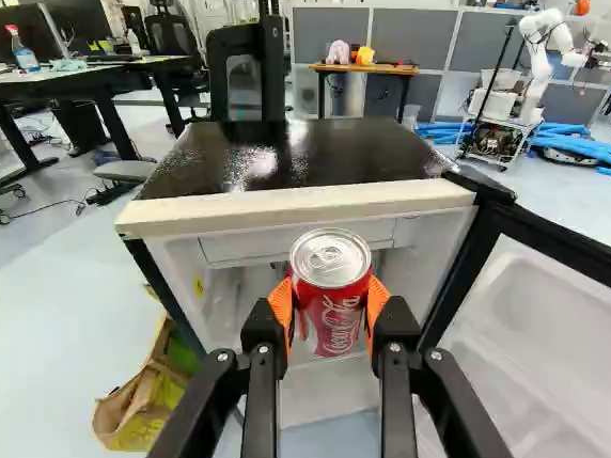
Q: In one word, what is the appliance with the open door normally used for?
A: Cooling
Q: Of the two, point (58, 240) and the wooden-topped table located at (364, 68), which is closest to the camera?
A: point (58, 240)
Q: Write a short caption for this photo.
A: Gripper at an open mini fridge
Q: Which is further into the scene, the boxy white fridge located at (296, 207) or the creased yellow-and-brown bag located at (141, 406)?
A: creased yellow-and-brown bag
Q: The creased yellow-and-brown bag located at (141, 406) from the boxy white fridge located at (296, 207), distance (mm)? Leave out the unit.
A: 700
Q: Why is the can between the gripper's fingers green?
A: The can isn't green; it is red with a silver top.
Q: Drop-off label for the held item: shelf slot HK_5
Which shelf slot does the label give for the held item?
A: HK_5
